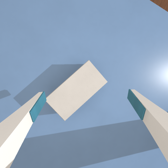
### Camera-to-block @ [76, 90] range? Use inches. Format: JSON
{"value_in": 6.9}

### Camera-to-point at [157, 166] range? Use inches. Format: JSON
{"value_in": 10.0}

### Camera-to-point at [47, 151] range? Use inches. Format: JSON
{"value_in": 8.8}

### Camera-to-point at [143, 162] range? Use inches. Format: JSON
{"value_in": 9.8}

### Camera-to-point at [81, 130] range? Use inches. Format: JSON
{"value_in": 9.1}

